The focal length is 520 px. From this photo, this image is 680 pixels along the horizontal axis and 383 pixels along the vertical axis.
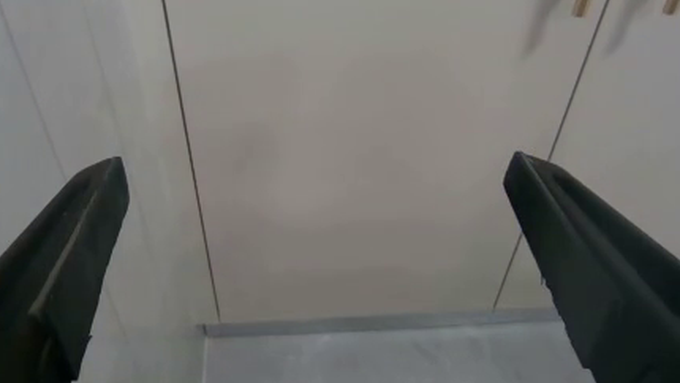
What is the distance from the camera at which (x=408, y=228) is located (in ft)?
2.068

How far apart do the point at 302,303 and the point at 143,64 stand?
397 millimetres

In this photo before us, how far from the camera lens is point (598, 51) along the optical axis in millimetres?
484

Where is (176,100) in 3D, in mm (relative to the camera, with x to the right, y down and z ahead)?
(-162, -90, 495)

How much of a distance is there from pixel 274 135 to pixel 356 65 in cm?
11.1

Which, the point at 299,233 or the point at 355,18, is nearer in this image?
the point at 355,18

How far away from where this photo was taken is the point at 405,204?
1.977 ft

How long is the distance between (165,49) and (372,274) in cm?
38.8

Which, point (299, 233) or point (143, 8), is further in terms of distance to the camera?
point (299, 233)

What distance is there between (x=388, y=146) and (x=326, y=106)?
8.0cm

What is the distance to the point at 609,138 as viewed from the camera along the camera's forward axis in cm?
54.7

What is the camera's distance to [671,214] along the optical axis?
0.625 metres

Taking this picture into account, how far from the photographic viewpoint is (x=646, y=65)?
0.498 metres

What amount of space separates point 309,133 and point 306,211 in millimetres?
111

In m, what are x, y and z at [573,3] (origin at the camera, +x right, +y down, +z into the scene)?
(0.193, -0.157, 0.454)

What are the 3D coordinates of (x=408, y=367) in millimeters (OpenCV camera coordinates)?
(98, 258, 764)

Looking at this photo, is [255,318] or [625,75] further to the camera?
[255,318]

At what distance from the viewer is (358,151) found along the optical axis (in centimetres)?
54.4

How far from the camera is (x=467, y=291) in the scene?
728mm

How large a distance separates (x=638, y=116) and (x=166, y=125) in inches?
18.29

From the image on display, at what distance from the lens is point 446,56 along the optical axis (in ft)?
1.556
